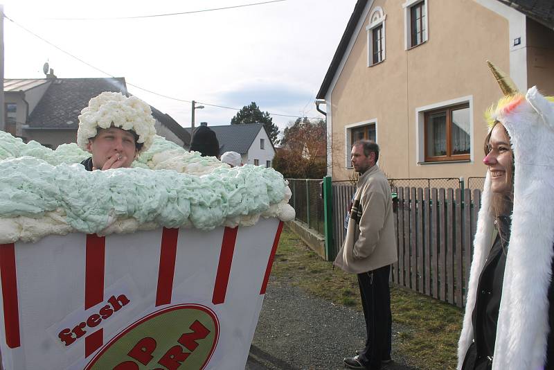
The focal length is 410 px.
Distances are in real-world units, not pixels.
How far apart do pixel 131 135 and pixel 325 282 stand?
4592 millimetres

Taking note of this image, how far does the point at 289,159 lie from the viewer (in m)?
17.9

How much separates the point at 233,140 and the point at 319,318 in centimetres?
4376

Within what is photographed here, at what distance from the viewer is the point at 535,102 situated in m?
1.13

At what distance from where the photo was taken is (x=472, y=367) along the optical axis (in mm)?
1468

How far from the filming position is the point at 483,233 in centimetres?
162

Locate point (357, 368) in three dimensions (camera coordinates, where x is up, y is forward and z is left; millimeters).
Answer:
(-1477, 3342, -651)

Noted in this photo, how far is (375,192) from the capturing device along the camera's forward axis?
11.0 ft

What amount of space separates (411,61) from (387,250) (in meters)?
7.47

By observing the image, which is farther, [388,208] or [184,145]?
[184,145]

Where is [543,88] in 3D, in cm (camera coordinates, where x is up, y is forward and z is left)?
(158, 676, -434)

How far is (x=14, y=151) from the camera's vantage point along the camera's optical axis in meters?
1.77

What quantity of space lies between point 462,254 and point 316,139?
2114 cm

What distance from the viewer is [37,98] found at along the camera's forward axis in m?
24.1

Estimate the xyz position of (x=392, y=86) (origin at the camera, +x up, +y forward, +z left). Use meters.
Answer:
(2.45, 10.30, -2.87)

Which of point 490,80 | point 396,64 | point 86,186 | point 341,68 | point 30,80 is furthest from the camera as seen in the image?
point 30,80

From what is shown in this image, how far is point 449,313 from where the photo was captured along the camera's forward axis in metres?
4.39

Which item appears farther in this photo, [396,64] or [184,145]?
[184,145]

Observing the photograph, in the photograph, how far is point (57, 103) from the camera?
2405cm

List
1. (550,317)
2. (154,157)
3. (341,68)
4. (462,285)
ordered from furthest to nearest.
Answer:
1. (341,68)
2. (462,285)
3. (154,157)
4. (550,317)

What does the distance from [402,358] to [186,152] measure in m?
2.68

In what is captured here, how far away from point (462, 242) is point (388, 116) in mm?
6421

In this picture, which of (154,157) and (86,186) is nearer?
(86,186)
